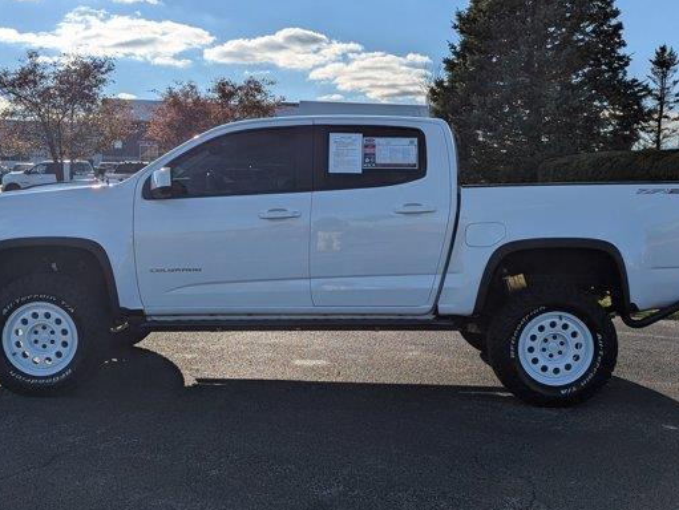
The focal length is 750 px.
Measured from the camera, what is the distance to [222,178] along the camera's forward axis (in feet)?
17.9

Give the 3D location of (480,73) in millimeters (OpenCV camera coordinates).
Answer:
(4980, -6415, 26506)

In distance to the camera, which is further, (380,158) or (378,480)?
(380,158)

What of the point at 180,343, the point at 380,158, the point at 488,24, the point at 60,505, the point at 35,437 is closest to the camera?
the point at 60,505

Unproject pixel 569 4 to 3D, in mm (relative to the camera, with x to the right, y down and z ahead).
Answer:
(8052, -8776, 26283)

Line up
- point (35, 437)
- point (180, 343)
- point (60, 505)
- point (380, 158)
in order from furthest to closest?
point (180, 343)
point (380, 158)
point (35, 437)
point (60, 505)

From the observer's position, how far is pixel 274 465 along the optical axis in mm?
4192

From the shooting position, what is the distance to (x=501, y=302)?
5704 millimetres

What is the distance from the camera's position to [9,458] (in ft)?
14.0

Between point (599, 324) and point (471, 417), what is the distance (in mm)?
1132

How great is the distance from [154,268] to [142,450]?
4.75 ft

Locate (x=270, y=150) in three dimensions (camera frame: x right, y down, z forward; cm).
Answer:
(-51, -77, 551)

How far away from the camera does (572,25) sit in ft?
86.0

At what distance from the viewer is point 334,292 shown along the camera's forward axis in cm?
537

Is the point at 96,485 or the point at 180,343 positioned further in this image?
the point at 180,343

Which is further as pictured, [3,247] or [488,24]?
[488,24]

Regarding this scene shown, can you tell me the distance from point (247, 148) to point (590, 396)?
10.0 feet

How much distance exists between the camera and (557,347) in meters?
5.38

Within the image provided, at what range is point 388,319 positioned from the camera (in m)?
5.43

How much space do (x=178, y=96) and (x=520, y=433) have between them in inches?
1120

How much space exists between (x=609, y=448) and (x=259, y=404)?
2.34 meters

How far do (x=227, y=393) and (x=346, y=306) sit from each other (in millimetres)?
1119

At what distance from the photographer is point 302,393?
18.4ft
